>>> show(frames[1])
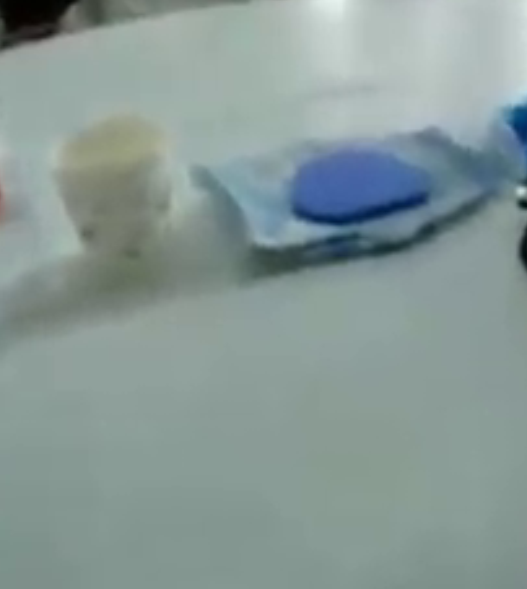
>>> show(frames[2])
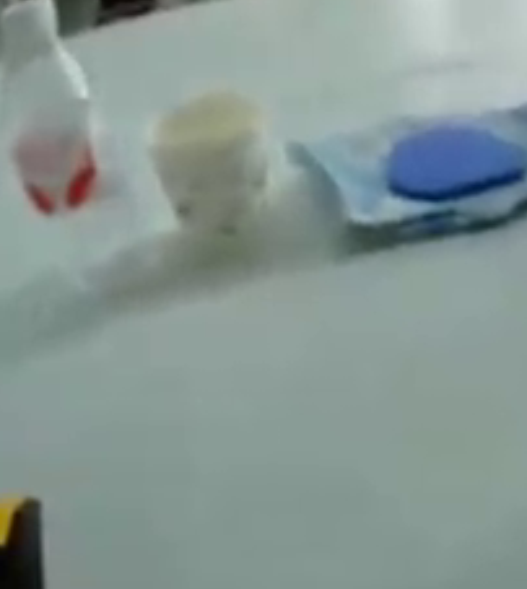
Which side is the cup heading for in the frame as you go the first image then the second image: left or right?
right

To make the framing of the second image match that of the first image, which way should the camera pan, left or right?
right

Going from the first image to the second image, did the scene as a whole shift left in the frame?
no

